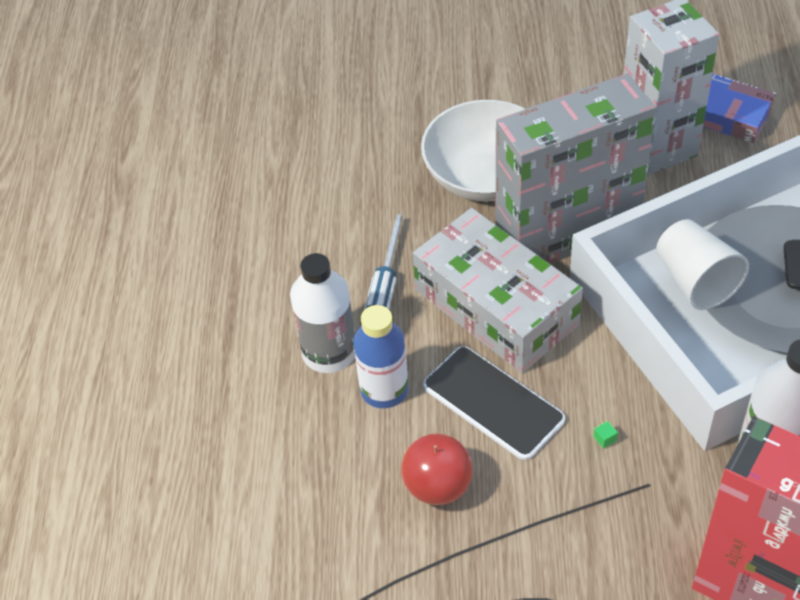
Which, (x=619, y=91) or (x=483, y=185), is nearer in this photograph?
(x=619, y=91)

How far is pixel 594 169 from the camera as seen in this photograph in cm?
139.3

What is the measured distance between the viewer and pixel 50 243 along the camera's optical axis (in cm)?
154.9

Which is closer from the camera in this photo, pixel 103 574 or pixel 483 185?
pixel 103 574

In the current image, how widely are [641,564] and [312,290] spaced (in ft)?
1.380

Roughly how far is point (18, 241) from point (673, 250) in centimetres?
76.4

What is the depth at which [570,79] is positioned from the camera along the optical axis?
1.674m

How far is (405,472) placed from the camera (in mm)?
1276

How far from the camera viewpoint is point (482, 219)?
4.746ft

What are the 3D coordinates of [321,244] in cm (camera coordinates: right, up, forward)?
(-9.2, 6.5, 152.5)

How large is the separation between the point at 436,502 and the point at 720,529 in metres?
0.282

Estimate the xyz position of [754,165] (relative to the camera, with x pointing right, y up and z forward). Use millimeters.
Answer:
(398, 151, 1463)

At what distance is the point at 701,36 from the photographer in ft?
4.682

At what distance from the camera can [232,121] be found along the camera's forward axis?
1.660m

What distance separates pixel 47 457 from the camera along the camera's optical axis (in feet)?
4.476

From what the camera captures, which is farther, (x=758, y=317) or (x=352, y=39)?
(x=352, y=39)

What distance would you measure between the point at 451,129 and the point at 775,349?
475 millimetres
